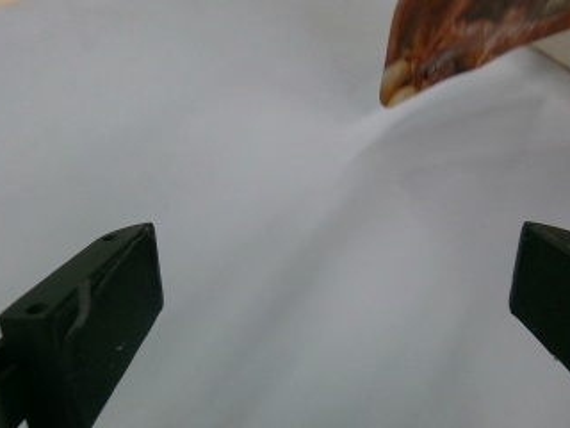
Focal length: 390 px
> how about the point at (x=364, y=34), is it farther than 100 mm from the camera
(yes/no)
yes
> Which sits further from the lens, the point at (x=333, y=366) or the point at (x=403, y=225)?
the point at (x=403, y=225)
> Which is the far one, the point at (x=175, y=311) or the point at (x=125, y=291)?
the point at (x=175, y=311)
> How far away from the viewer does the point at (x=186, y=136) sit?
approximately 223 mm
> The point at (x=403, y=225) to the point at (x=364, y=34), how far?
approximately 157 mm
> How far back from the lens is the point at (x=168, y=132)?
approximately 223 mm
